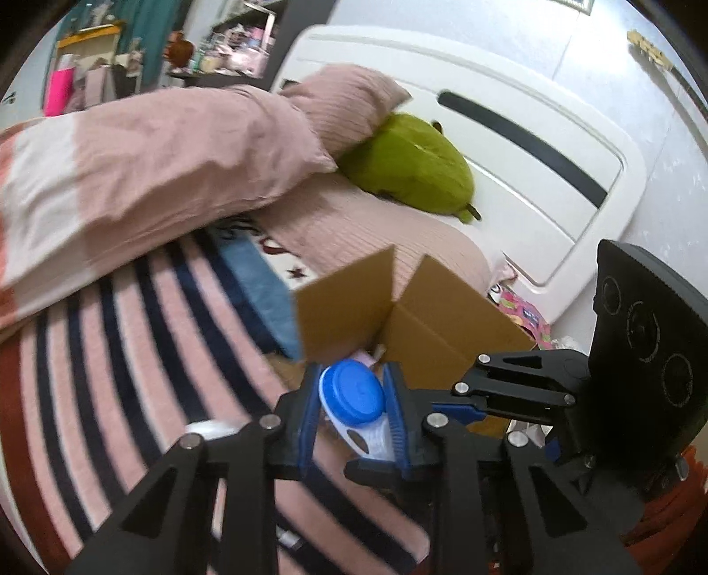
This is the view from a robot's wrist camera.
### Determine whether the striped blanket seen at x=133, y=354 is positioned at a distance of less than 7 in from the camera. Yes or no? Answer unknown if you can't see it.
no

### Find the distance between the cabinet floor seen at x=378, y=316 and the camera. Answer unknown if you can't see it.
unknown

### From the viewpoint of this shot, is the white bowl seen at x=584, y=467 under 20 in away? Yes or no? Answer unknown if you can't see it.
unknown

